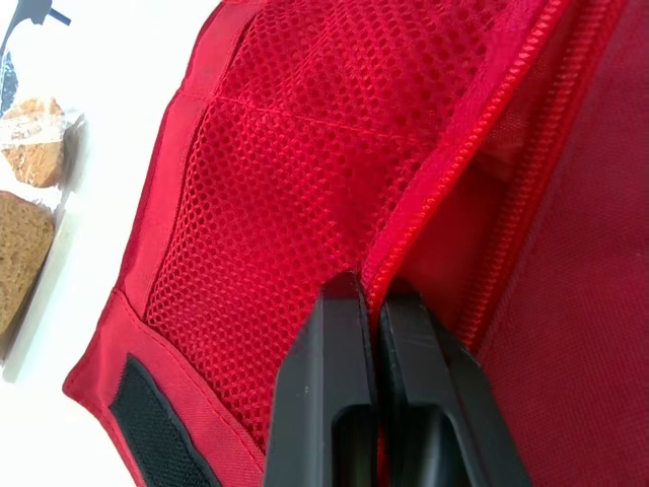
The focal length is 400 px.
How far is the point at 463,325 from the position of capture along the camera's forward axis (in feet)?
0.28

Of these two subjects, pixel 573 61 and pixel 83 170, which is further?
pixel 83 170

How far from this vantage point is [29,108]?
253mm

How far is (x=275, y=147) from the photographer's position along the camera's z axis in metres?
0.12

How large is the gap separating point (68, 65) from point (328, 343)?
1.111ft

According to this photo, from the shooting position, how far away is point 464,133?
81 millimetres

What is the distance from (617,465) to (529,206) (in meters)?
0.05

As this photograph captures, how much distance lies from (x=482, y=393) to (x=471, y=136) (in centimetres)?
4.8

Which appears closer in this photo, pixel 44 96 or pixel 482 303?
pixel 482 303

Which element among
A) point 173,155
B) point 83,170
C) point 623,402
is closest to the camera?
point 623,402

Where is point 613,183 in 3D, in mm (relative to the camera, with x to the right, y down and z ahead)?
(58, -13, 80)

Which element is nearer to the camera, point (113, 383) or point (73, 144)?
point (113, 383)

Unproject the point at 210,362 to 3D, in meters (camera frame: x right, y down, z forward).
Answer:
(-0.034, 0.035, 0.118)

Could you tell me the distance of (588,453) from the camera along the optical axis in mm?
77

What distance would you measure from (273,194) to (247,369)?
0.05 m

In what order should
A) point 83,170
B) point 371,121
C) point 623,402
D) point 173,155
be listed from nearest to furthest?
point 623,402 < point 371,121 < point 173,155 < point 83,170

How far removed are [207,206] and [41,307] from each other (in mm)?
179

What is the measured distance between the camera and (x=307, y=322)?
7.6 centimetres

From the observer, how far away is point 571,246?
82 mm

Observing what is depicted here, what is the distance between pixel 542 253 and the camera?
0.274 feet

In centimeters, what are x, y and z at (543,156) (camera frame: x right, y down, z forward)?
(4.4, -1.8, 8.1)

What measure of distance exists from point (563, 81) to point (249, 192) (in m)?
0.08

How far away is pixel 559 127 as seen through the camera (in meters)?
0.08
